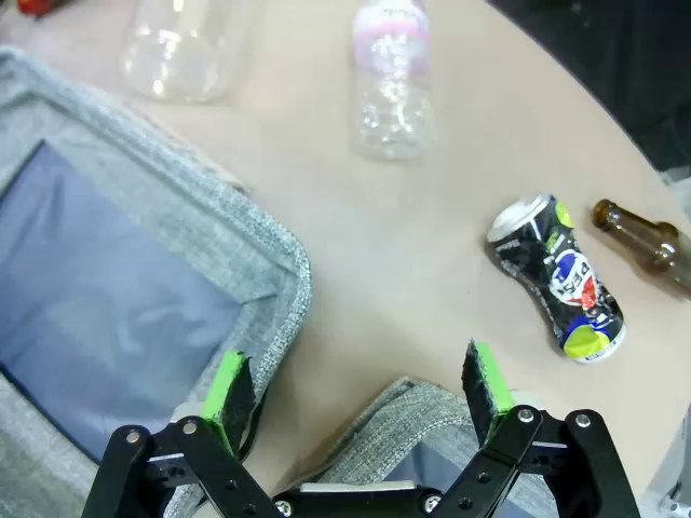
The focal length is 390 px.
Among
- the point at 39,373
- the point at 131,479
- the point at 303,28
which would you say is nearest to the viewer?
the point at 131,479

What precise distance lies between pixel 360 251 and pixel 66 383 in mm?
235

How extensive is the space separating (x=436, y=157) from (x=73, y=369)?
0.309m

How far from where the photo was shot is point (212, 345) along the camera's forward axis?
0.241 meters

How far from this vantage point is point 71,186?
235 mm

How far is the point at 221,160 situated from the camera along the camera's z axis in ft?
0.847

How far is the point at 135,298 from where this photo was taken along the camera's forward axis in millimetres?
237

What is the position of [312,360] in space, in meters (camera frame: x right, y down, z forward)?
(-0.022, 0.063, 0.255)

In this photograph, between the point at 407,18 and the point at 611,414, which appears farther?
the point at 611,414

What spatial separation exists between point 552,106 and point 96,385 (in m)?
0.437

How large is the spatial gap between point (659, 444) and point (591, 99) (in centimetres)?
37.4

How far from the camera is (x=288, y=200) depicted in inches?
10.33

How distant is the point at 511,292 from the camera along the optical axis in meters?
0.281

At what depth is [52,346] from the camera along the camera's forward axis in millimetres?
223

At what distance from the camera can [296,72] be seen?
272mm

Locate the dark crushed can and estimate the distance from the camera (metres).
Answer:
(556, 275), 0.241 metres

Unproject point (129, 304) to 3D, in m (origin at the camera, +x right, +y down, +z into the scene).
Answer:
(-0.147, 0.026, 0.236)

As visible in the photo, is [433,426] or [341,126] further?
[341,126]
